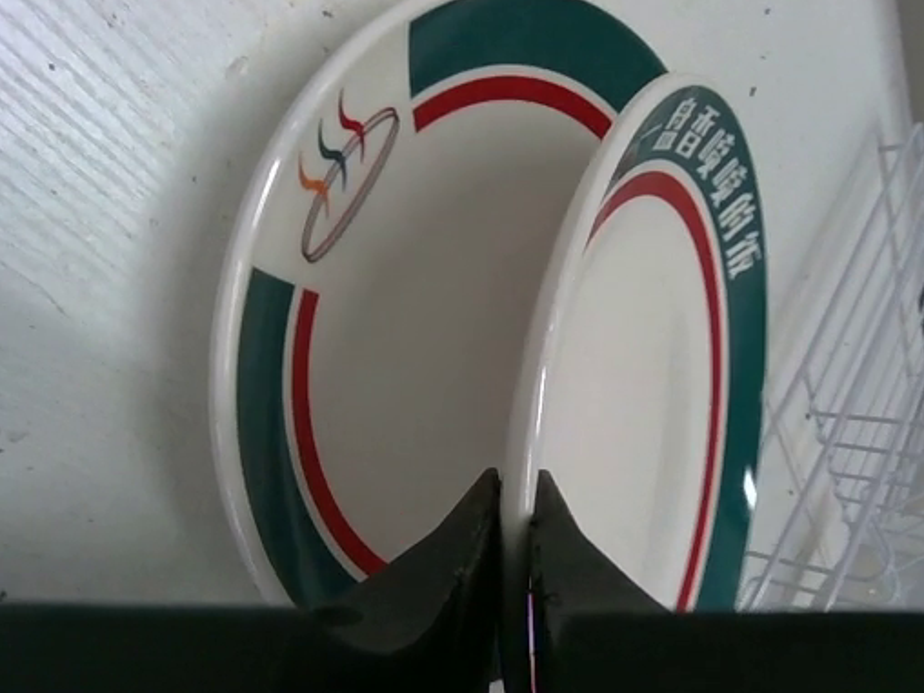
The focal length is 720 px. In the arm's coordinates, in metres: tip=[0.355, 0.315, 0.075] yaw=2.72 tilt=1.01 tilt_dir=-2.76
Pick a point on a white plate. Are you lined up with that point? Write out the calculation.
White plate: at (419, 175)
Where the gripper would land if lowered straight down: (364, 438)
Offset right in the picture ≈ 0.017 m
Offset up in the picture ≈ 0.067 m
Picture right, in the arm's axes = (cos(yaw), sin(yaw)) = (cos(2.72), sin(2.72)) = (-0.912, 0.409)
Picture up, in the arm's axes = (-sin(yaw), cos(yaw)) = (-0.409, -0.912)
Move = offset right × picture right + offset up × picture up = 0.017 × (-0.912, 0.409) + 0.067 × (-0.409, -0.912) = (-0.043, -0.054) m
New position = tip + move = (0.355, 0.315) + (-0.043, -0.054) = (0.312, 0.261) m
Length of the move = √((-0.043)² + (-0.054)²) = 0.069 m
Lined up (within 0.02 m)? 0.069 ≥ 0.02, so no
